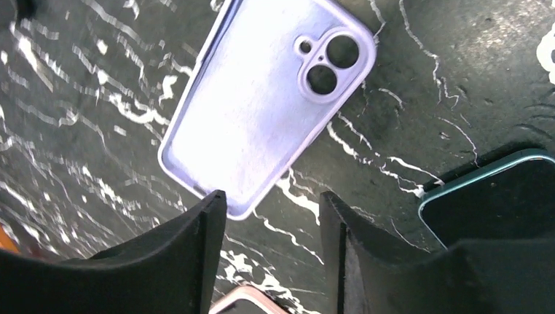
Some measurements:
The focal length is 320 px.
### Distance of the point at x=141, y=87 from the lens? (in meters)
0.207 meters

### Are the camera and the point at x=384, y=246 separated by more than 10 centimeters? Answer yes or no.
no

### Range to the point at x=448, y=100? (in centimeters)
15.3 centimeters

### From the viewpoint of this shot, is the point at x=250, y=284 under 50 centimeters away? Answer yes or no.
yes

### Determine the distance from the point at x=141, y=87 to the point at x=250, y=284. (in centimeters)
18.6 centimeters

